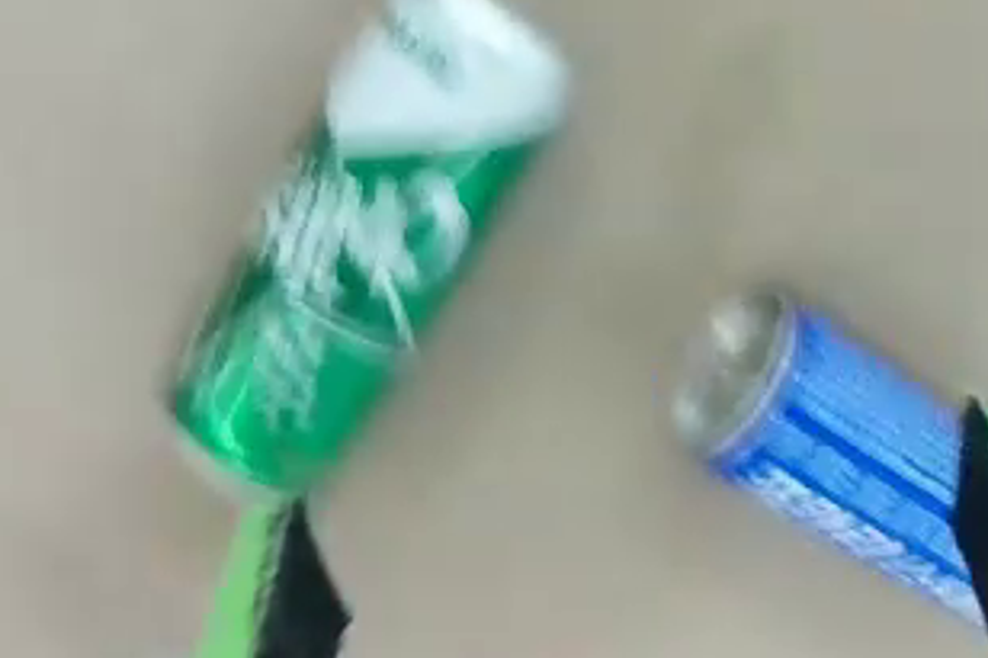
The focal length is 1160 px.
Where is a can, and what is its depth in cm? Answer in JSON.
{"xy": [444, 104], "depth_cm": 26.7}
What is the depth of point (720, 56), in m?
0.33
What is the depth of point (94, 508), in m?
0.33
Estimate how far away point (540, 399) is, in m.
0.34
